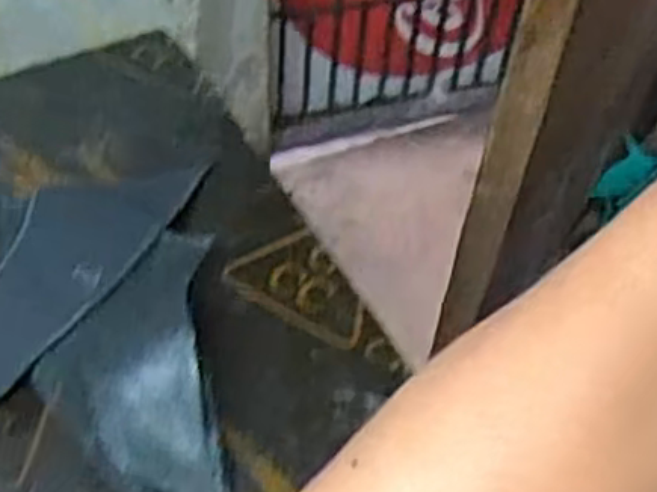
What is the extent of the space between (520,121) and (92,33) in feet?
1.667

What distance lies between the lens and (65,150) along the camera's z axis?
1.780 ft

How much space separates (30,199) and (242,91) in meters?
0.780

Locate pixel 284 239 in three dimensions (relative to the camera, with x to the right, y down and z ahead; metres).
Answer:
(-0.023, -0.004, 0.506)

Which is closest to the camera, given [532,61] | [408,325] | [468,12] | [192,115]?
[192,115]

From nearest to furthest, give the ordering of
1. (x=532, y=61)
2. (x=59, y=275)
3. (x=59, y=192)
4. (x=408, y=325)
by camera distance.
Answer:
(x=59, y=275)
(x=59, y=192)
(x=532, y=61)
(x=408, y=325)

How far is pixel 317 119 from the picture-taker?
68.02 inches

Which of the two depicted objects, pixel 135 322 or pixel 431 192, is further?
pixel 431 192

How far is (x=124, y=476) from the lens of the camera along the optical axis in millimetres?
400

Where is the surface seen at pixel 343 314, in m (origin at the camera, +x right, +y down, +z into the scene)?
(0.007, 0.034, 0.480)

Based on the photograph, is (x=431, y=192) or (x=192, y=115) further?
(x=431, y=192)

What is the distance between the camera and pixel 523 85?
0.927m

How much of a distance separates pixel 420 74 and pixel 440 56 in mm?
47

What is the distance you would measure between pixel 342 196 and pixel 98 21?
1.731ft

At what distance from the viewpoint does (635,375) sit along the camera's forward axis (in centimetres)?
27.0

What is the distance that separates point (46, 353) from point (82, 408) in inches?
1.32

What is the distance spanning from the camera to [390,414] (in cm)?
30.4

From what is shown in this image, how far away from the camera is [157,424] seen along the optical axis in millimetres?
407

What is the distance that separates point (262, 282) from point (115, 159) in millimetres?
119

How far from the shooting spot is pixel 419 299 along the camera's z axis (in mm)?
1399

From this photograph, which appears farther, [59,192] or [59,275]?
[59,192]

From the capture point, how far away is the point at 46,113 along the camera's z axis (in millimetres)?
559

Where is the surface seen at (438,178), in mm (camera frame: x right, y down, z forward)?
(175, -107, 1554)
